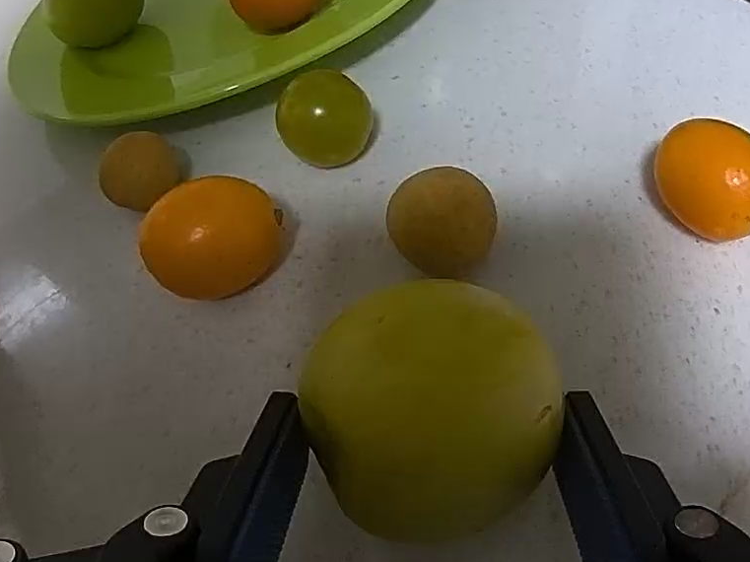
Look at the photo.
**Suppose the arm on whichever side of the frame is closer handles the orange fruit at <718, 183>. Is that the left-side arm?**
No.

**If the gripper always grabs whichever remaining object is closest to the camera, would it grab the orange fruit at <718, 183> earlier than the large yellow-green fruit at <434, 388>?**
No.

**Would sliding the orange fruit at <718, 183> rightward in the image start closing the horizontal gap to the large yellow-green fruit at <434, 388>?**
No.

